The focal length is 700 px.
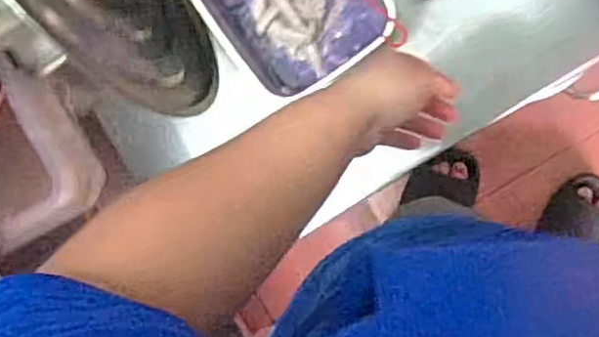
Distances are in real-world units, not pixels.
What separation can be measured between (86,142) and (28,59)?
171 mm

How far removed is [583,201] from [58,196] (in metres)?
0.888

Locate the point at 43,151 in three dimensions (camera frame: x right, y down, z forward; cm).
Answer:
(-29.8, -2.1, 82.0)

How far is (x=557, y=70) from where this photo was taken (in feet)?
2.737

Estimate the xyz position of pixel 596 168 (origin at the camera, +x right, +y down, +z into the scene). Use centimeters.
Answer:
(52.7, -0.1, 122.3)

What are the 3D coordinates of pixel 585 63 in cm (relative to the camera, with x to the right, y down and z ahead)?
(34.5, -12.7, 82.2)

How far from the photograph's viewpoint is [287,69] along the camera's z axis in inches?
32.79

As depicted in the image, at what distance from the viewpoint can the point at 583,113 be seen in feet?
3.993

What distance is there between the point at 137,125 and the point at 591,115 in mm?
789

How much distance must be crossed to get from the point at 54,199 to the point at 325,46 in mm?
366

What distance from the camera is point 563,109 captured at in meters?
1.230

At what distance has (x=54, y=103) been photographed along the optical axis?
33.09 inches

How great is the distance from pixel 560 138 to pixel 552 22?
0.468m

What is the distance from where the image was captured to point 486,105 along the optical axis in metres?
0.859

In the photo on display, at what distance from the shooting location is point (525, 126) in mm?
1256

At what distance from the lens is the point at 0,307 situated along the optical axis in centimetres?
26.3

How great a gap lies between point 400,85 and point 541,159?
85.5 cm

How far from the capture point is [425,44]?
0.847 m
